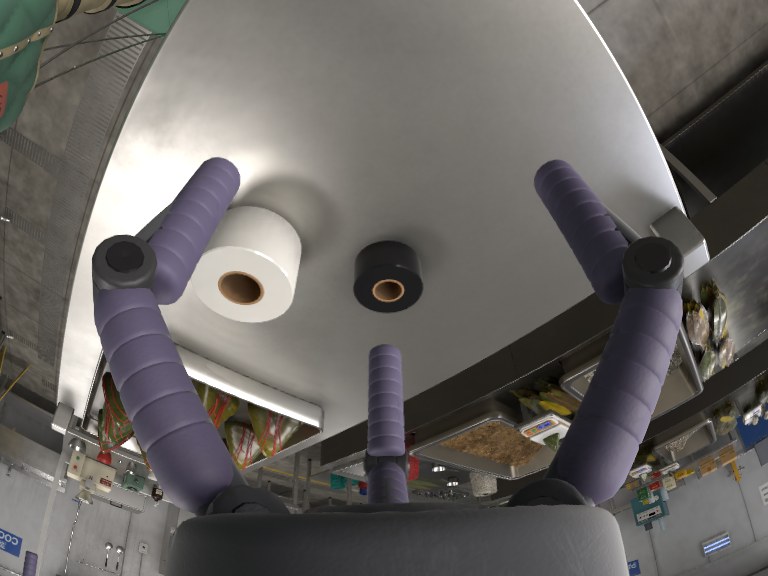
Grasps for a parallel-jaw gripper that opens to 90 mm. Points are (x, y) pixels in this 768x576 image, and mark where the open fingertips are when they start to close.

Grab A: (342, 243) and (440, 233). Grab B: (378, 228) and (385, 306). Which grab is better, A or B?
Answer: B

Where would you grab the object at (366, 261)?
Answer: [[341, 273], [433, 268]]

